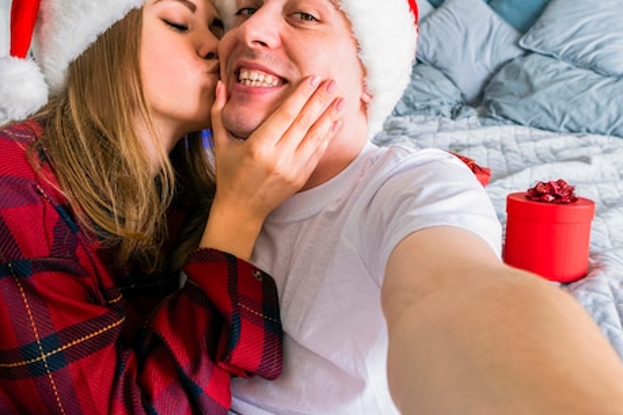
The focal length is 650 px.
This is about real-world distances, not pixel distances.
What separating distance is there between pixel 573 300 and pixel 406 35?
0.82 m

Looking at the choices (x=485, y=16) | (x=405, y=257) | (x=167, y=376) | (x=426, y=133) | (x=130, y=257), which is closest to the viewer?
(x=405, y=257)

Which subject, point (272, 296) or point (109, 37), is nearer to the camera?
point (272, 296)

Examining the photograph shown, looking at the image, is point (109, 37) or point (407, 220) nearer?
point (407, 220)

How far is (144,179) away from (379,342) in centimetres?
51

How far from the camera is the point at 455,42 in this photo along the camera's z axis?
9.93ft

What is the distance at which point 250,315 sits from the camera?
872mm

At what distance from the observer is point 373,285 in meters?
0.81

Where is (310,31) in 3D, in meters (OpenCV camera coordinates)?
(0.00, -0.28, 1.04)

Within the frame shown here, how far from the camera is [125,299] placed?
3.57 ft

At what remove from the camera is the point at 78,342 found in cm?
86

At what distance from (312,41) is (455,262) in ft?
1.97

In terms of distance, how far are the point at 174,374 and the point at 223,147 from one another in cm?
35

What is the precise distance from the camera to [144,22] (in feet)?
3.68

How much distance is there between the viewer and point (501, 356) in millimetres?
384

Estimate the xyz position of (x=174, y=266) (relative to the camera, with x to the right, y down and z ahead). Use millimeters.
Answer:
(-244, 105, 1173)

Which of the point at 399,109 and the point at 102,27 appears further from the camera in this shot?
the point at 399,109

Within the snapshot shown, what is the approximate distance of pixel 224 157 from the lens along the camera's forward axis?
101 cm

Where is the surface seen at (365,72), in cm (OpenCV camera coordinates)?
(9, -24, 112)

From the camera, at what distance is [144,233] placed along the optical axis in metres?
1.07

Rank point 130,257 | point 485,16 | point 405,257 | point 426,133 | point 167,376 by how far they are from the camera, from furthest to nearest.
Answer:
point 485,16 > point 426,133 > point 130,257 > point 167,376 > point 405,257

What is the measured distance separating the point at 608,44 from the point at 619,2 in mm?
335

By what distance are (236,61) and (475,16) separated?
2350 millimetres
